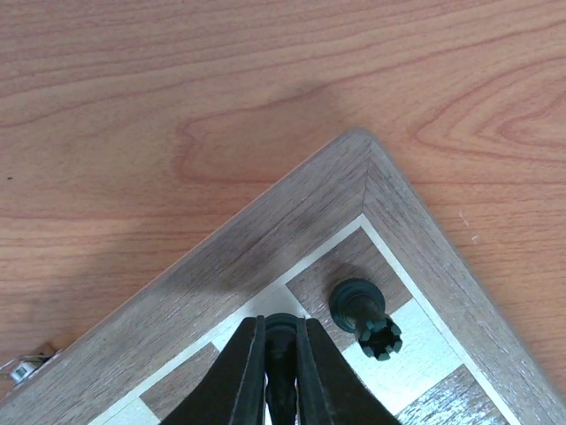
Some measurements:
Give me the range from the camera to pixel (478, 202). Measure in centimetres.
14
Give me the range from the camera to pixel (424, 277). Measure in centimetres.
11
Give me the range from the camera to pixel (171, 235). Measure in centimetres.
13
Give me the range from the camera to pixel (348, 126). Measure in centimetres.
13
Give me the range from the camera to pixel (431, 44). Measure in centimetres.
13
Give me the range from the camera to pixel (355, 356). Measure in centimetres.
11
